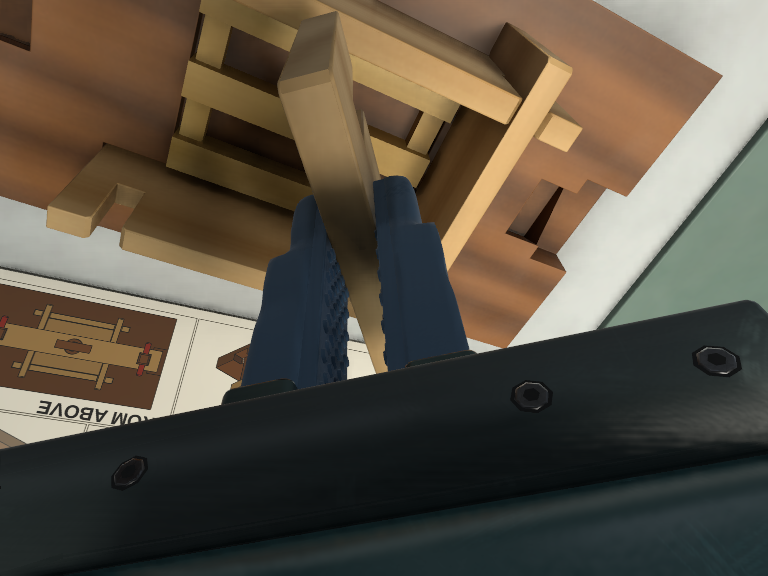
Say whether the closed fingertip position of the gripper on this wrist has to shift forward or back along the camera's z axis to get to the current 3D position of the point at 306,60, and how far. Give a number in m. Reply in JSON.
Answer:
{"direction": "back", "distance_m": 0.036}

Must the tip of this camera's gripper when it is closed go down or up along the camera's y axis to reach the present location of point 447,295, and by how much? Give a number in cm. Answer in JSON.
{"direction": "down", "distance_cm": 2.3}

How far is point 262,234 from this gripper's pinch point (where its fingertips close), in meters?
0.138

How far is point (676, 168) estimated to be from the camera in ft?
1.164

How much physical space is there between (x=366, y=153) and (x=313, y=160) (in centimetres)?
3.7

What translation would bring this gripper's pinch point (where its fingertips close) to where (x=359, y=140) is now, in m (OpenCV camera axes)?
(0.001, -0.017, -0.018)

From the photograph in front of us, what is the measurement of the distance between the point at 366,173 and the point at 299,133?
0.026 meters

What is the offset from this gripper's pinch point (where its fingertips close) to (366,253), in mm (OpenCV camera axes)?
(3, 13, -22)

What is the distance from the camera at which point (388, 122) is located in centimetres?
29.0

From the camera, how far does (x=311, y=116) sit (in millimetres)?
108

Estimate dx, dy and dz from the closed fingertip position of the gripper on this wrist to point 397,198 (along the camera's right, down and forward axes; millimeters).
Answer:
(11, -1, -20)

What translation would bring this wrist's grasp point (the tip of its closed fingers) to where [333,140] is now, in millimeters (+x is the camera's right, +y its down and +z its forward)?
(-4, -11, -40)

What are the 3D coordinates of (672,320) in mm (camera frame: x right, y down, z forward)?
(36, 4, 64)

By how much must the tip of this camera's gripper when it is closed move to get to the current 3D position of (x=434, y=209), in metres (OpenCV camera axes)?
(0.034, -0.020, 0.118)

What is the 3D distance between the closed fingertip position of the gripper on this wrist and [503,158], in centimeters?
10.0

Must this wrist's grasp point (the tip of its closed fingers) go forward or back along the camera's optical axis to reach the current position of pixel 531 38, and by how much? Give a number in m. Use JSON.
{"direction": "forward", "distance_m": 0.085}

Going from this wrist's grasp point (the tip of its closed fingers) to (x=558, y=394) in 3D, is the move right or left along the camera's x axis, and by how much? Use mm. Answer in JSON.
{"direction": "right", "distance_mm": 27}

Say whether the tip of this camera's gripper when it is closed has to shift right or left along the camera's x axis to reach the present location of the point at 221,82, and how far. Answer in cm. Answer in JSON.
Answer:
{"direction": "left", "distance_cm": 7.3}

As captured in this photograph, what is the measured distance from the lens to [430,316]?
0.093 m

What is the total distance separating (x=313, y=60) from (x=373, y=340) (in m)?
0.075
